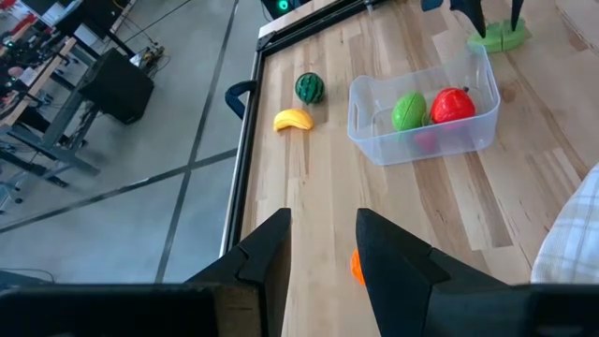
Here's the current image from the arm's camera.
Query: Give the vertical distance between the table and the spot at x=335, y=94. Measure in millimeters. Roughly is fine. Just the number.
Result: 0
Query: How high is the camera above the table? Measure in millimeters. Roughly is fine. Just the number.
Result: 414
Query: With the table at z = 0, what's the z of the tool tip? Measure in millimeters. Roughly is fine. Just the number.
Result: 320
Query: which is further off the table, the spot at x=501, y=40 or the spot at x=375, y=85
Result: spot at x=375, y=85
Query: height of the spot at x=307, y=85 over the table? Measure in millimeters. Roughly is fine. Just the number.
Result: 51
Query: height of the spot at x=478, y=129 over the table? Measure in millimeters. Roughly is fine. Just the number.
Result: 51
